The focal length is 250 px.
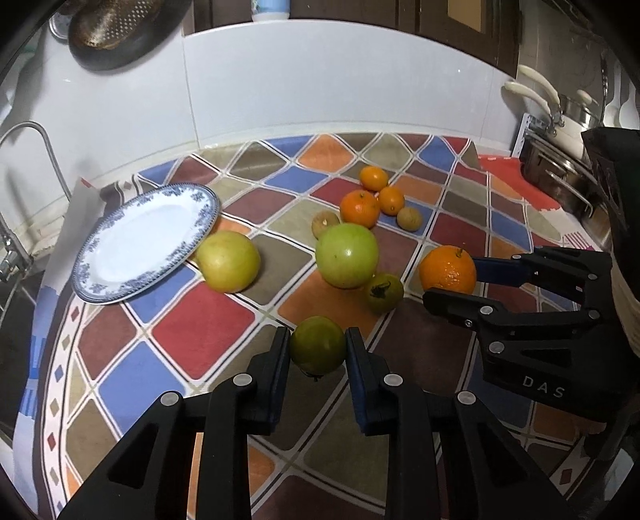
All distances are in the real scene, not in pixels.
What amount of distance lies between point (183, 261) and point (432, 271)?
0.711 feet

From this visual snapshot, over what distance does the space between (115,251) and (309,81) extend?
364 mm

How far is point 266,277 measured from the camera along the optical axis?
204 millimetres

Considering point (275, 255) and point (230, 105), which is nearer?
point (275, 255)

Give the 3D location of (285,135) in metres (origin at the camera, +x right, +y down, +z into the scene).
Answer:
(-0.049, -0.212, 0.341)

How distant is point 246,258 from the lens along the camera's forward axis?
0.582 ft

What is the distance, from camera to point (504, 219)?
0.28 metres

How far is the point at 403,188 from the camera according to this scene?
31.3 cm

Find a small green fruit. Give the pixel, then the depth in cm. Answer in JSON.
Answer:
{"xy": [317, 344], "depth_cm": 10.2}

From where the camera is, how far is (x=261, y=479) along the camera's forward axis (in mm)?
100

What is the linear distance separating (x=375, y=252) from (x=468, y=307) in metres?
0.08

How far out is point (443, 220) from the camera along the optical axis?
264 millimetres

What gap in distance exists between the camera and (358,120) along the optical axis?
36.2 centimetres

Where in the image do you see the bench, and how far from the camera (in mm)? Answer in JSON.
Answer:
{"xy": [192, 332], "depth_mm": 166}

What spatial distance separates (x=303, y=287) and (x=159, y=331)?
4.94 inches

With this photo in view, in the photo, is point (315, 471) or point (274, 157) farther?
point (274, 157)

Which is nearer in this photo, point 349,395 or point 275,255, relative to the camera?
point 349,395

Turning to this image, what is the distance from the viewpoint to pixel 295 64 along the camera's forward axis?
270mm

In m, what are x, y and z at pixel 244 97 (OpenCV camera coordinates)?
(-0.111, -0.264, 0.293)
